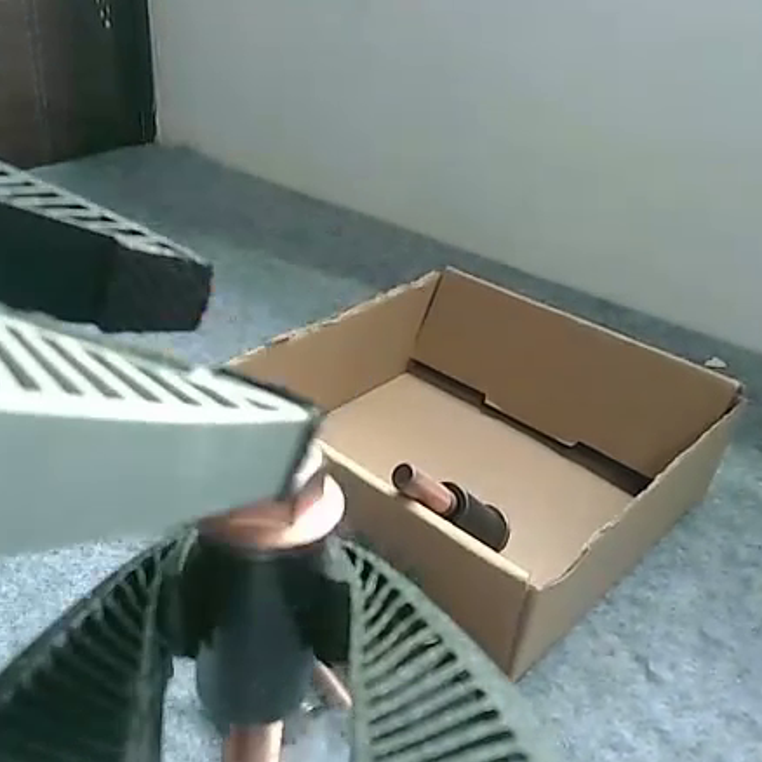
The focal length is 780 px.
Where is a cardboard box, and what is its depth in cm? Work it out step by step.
Pixel: (592, 434)
Opposite edges: (384, 294), (643, 554)
Size in pixels = sqrt((643 - 384)^2 + (554 - 294)^2) = 367 px
Real size: about 16.2 cm
Depth = focal length * real size / size in pixels = 780 * 16.2 / 367 = 34.4 cm
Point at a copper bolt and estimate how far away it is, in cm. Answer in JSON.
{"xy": [253, 747], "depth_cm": 12.7}
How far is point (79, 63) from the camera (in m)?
0.696
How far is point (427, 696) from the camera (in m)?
0.089
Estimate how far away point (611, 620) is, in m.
0.277
